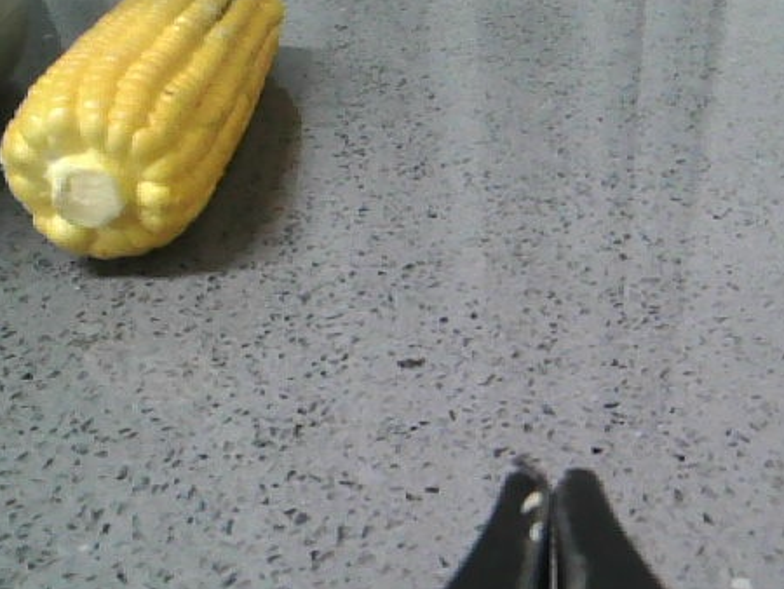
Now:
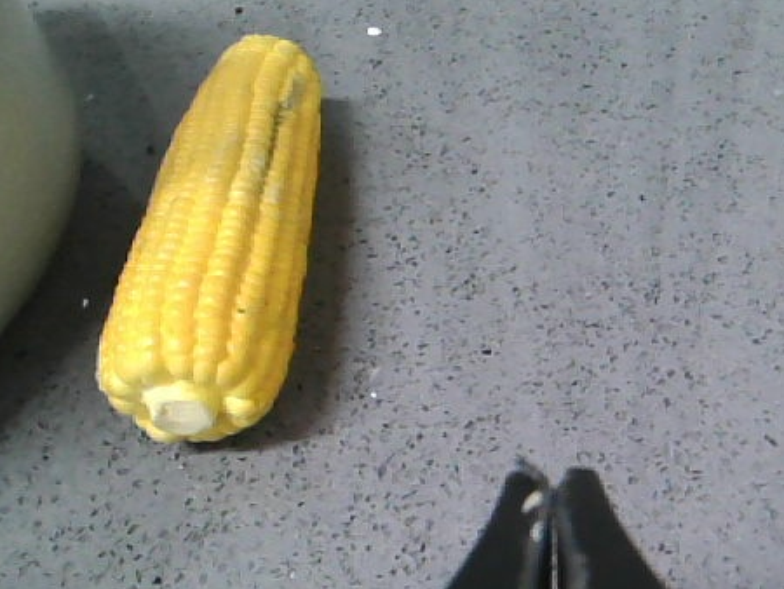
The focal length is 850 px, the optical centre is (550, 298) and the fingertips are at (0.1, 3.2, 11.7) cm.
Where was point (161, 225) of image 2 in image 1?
[97, 31]
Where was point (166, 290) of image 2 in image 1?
[91, 63]
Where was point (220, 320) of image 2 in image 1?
[145, 92]
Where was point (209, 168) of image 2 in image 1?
[158, 2]
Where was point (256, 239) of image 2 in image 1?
[196, 56]
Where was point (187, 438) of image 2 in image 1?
[89, 242]
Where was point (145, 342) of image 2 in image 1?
[58, 99]
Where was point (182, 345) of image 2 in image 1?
[98, 105]
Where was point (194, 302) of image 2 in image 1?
[120, 74]
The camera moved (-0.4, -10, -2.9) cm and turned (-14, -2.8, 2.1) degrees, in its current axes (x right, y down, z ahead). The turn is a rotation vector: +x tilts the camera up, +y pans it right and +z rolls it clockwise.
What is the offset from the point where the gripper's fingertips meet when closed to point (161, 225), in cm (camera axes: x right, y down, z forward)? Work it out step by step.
Same point in image 1: (97, 31)
Lens distortion: small
Corrected for the turn = (97, 31) rotated by (14, 2.8, -2.1) degrees = (88, -192)
Shift in y = -192 - 225 = -417 px
Pixels from centre = -192 - 298 = -490 px
Depth = (focal length * move down - pixels from centre * move ahead) / shift = (850 * (-10) - (-490) * (-2.9)) / (-417) = (-8500 - 1421) / (-417) = -9921 / (-417) = 23.8 cm
Right of the camera = (x - centre x) * depth / focal length = (161 - 550) * 23.8 / 850 = -10.9 cm
Down from the camera = (y - centre y) * depth / focal length = (225 - 298) * 23.8 / 850 = -2.0 cm
Offset = (right, down, depth) - fingertips = (-10.9, -2.0, 23.8) - (0.1, 3.2, 11.7) = (-11.0, -5.2, 12.1) cm
Between the fingers? no
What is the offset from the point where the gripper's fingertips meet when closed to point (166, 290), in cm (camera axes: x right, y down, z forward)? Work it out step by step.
Same point in image 1: (91, 63)
Lens distortion: small
Corrected for the turn = (91, 63) rotated by (14, 2.8, -2.1) degrees = (87, -153)
Shift in y = -153 - 290 = -443 px
Pixels from centre = -153 - 298 = -451 px
Depth = (focal length * move down - pixels from centre * move ahead) / shift = (850 * (-10) - (-451) * (-2.9)) / (-443) = (-8500 - 1307.9) / (-443) = -9807.9 / (-443) = 22.1 cm
Right of the camera = (x - centre x) * depth / focal length = (166 - 550) * 22.1 / 850 = -10.0 cm
Down from the camera = (y - centre y) * depth / focal length = (290 - 298) * 22.1 / 850 = -0.2 cm
Offset = (right, down, depth) - fingertips = (-10.0, -0.2, 22.1) - (0.1, 3.2, 11.7) = (-10.1, -3.4, 10.4) cm
Between the fingers? no
